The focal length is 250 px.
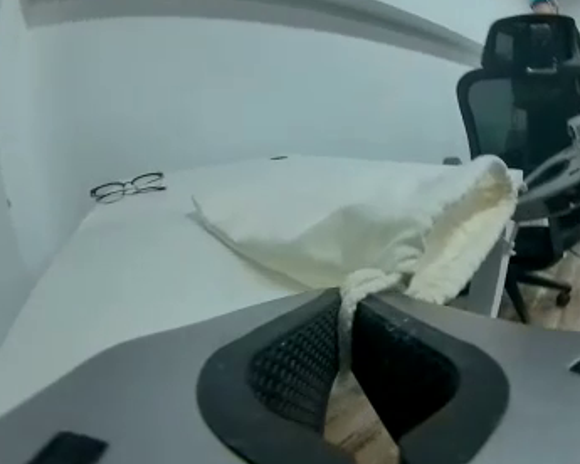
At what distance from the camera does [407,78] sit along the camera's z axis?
1.22m

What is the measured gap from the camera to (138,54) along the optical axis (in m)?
0.73

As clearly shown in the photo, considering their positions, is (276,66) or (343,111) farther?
(343,111)

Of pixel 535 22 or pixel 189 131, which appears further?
pixel 189 131

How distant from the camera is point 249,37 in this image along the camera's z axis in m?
0.85

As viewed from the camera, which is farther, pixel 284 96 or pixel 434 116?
pixel 434 116

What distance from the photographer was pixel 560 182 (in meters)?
0.17

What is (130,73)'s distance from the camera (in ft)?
2.43

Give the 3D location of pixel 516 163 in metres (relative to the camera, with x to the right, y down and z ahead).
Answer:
(0.747, -0.189, 0.617)

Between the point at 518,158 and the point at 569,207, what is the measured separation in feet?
2.22

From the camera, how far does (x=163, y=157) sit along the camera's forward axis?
886 millimetres

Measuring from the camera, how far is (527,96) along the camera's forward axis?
1.574ft

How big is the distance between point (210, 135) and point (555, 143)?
3.974 ft

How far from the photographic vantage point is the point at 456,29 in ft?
3.68

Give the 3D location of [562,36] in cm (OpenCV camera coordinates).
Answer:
(75.7, -51.1, 31.6)

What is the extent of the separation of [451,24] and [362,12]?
0.75 metres

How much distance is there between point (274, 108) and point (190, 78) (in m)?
0.36

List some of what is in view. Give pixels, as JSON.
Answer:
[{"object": "bag", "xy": [357, 219]}]
